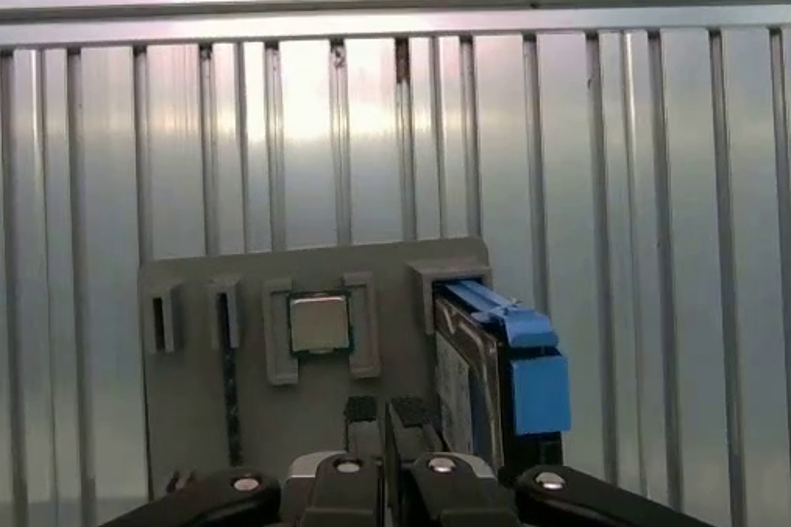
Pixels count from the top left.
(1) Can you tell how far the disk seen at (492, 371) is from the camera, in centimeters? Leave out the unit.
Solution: 22.8
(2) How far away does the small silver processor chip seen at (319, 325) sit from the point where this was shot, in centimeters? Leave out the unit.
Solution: 35.4
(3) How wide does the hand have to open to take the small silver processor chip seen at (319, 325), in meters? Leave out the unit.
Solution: 0.033
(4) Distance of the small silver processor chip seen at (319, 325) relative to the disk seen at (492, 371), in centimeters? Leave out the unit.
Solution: 14.4
